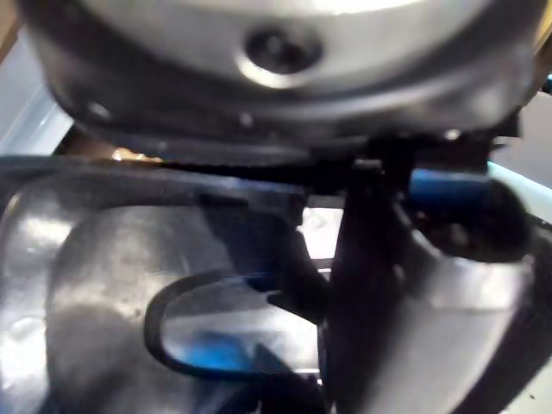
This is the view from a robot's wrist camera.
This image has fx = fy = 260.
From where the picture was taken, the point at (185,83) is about 4.7 centimetres away.
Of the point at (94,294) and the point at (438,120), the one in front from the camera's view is the point at (438,120).
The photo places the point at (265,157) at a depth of 6.0 centimetres.
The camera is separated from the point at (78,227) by 9.6 centimetres.
